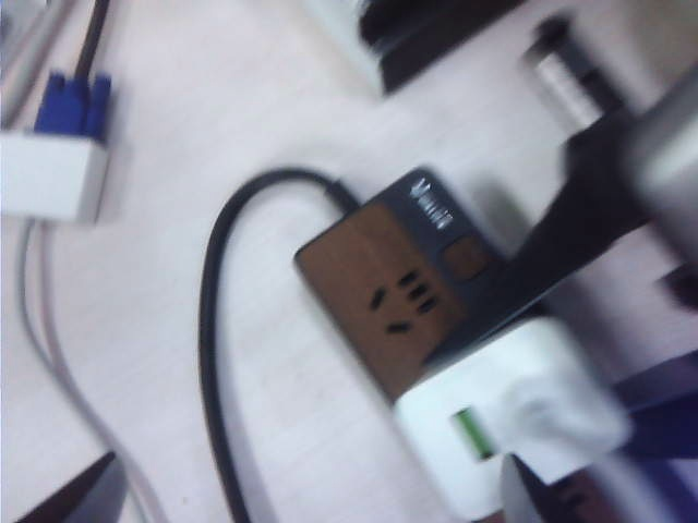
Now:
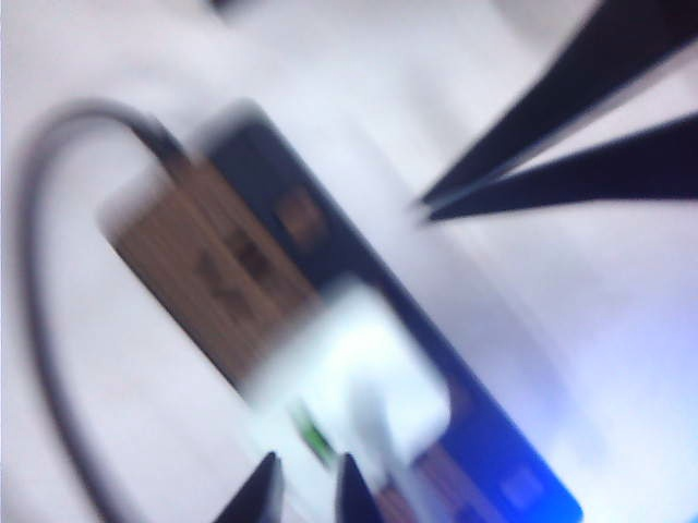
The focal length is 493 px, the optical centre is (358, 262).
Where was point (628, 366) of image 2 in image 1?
out of view
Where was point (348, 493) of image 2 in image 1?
on the gripper
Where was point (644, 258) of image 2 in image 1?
out of view
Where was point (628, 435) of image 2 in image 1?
out of view
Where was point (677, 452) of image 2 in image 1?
out of view
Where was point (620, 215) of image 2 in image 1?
out of view
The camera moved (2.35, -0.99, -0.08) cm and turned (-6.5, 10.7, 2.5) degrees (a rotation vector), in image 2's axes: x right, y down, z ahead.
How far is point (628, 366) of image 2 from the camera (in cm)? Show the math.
In image 1: out of view, so can't triangulate
Estimated depth ≈ 24.0 cm
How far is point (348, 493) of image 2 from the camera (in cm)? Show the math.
In image 1: it moves with the camera, so can't triangulate
Estimated depth ≈ 8.2 cm
